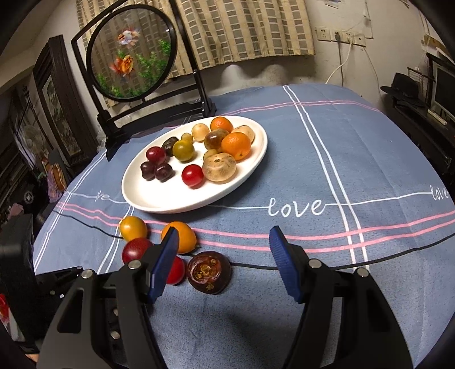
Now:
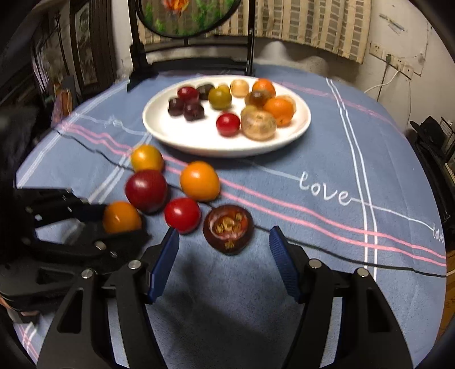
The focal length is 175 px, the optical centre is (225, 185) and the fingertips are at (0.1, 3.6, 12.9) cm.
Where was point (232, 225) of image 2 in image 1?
[209, 270]
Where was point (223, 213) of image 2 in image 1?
[199, 261]
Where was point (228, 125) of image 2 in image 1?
[192, 177]
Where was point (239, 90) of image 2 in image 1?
[199, 135]
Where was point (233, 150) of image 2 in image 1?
[201, 200]
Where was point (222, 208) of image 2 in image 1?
[197, 257]
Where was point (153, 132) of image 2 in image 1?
[132, 203]
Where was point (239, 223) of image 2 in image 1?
[214, 266]
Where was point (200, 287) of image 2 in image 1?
[198, 325]
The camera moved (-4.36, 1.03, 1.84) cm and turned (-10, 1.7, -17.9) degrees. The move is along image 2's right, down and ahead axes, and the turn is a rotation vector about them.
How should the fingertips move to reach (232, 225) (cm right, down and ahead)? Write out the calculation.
Same point in image 1: (209, 270)
Lens distortion: too large to triangulate
Depth ≈ 13.4 cm
Right of the camera = (x − centre x) × depth ÷ focal length = (232 − 225) × 13.4 ÷ 175 = 0.5 cm
Down from the camera = (y − centre y) × depth ÷ focal length = (225 − 185) × 13.4 ÷ 175 = 3.1 cm
From the fingertips = (right, down, depth) − fingertips = (0.5, 3.1, 13.4) − (0.1, 3.6, 12.9) = (0.4, -0.5, 0.5) cm
Between the fingers? maybe
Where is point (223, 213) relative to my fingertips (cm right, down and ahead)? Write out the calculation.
Same point in image 1: (199, 261)
Lens distortion: too large to triangulate
Depth ≈ 14.0 cm
Right of the camera = (x − centre x) × depth ÷ focal length = (223 − 225) × 14.0 ÷ 175 = -0.2 cm
Down from the camera = (y − centre y) × depth ÷ focal length = (213 − 185) × 14.0 ÷ 175 = 2.2 cm
From the fingertips = (right, down, depth) − fingertips = (-0.2, 2.2, 14.0) − (0.1, 3.6, 12.9) = (-0.3, -1.4, 1.1) cm
Between the fingers? maybe
